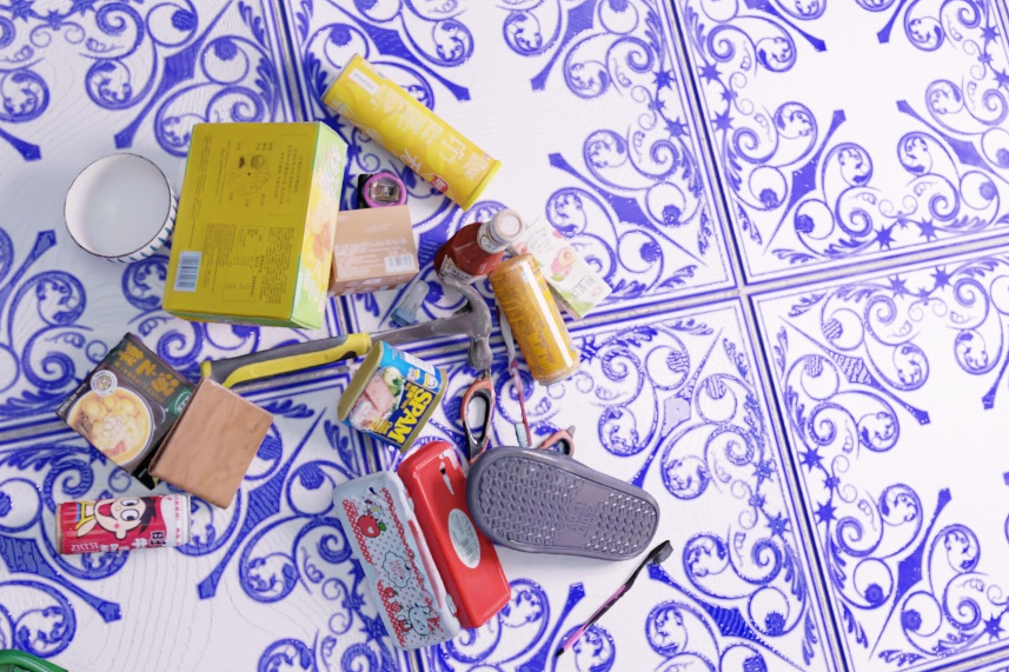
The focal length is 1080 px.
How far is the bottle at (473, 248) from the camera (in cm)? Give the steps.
Edge pixels: (442, 281), (516, 212)
Actual size ≈ 10.9 cm
Apparent size = √((516 - 442)² + (281 - 212)²) = 101 px
Distance from the camera = focal length · actual size / apparent size = 1080 · 10.9 / 101 = 116.6 cm
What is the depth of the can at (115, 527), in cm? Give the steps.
Edge pixels: (56, 528), (188, 519)
Actual size ≈ 13.6 cm
Apparent size = √((188 - 56)² + (528 - 519)²) = 132 px
Distance from the camera = focal length · actual size / apparent size = 1080 · 13.6 / 132 = 111.3 cm
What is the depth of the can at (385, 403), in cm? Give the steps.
Edge pixels: (412, 356), (372, 436)
Actual size ≈ 9.7 cm
Apparent size = √((412 - 372)² + (436 - 356)²) = 89 px
Distance from the camera = focal length · actual size / apparent size = 1080 · 9.7 / 89 = 117.7 cm
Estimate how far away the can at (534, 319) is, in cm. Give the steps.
Edge pixels: (506, 260), (562, 380)
Actual size ≈ 15.1 cm
Apparent size = √((562 - 506)² + (380 - 260)²) = 132 px
Distance from the camera = focal length · actual size / apparent size = 1080 · 15.1 / 132 = 123.5 cm
